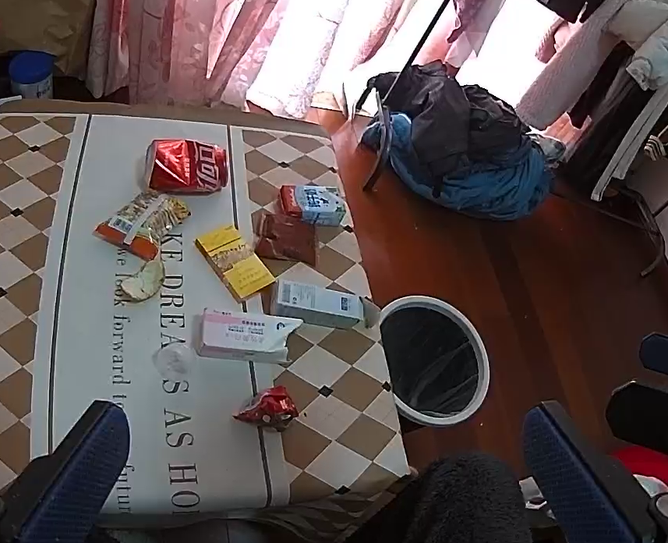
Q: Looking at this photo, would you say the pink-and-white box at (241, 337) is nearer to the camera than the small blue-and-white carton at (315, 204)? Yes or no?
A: yes
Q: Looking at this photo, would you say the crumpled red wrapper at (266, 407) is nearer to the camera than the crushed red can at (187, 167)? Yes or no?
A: yes
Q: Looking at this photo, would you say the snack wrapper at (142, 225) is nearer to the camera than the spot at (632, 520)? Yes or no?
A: no
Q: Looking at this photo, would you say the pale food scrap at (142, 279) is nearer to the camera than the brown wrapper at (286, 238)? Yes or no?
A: yes
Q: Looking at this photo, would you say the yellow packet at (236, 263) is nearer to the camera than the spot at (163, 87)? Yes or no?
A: yes
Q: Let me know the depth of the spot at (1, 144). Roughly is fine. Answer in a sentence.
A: The spot at (1, 144) has a depth from the camera of 22 in.
